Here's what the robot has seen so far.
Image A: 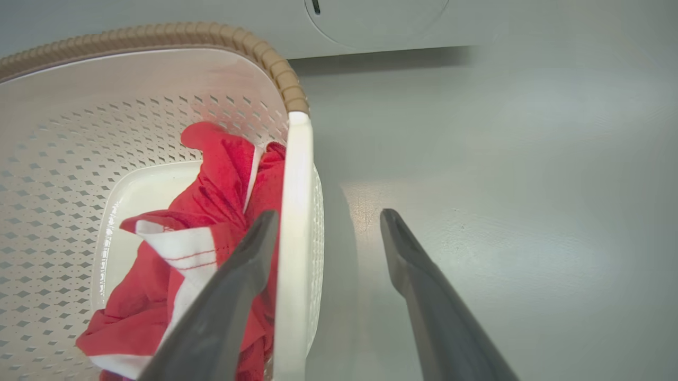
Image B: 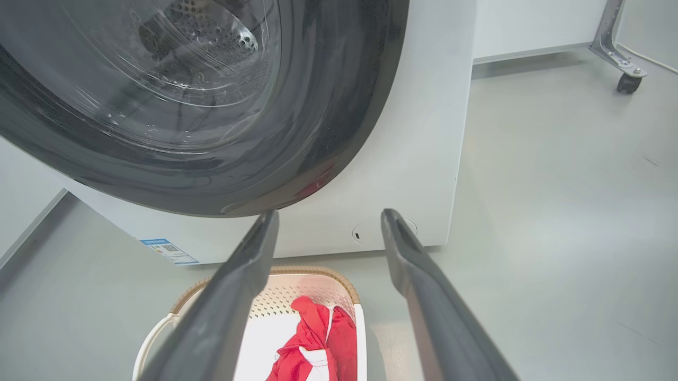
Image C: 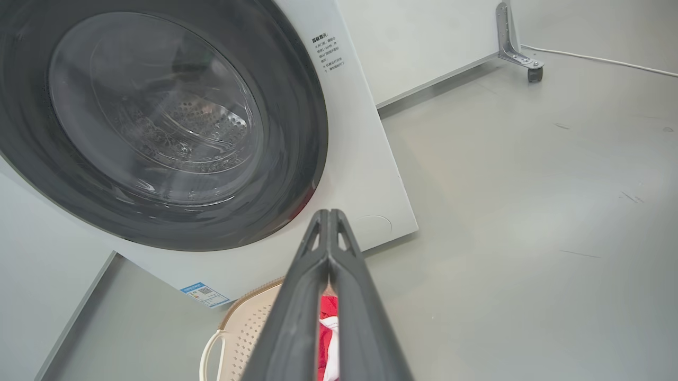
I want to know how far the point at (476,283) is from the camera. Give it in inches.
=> about 18.7 inches
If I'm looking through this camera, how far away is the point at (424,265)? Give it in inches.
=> about 21.6 inches
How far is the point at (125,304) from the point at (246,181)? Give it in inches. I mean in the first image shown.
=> about 4.3 inches
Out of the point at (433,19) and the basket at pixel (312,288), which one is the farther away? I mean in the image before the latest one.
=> the basket at pixel (312,288)
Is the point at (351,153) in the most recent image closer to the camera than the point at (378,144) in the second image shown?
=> no
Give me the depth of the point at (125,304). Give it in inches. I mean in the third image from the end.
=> about 6.5 inches
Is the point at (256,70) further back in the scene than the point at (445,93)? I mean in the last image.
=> no
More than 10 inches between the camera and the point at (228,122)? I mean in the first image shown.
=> no
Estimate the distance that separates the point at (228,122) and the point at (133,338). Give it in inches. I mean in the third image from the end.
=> about 6.1 inches
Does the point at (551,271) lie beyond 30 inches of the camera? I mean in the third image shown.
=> no
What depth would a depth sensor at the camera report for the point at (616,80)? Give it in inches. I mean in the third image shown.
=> about 26.4 inches
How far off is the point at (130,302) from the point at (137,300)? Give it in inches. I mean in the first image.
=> about 0.2 inches
